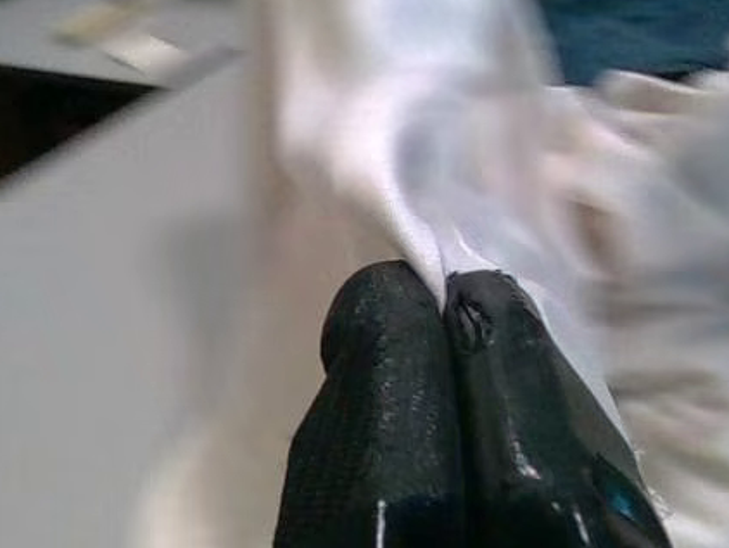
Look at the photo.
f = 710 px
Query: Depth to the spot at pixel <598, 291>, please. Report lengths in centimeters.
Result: 26.6 centimeters
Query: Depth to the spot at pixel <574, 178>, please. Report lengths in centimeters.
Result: 27.6 centimeters
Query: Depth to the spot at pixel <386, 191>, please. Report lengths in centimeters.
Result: 9.9 centimeters
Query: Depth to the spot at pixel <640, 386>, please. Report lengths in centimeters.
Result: 24.7 centimeters
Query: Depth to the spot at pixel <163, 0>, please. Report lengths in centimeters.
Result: 88.5 centimeters
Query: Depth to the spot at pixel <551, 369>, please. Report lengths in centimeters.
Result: 6.9 centimeters
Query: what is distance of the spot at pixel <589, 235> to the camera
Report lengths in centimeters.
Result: 26.8 centimeters
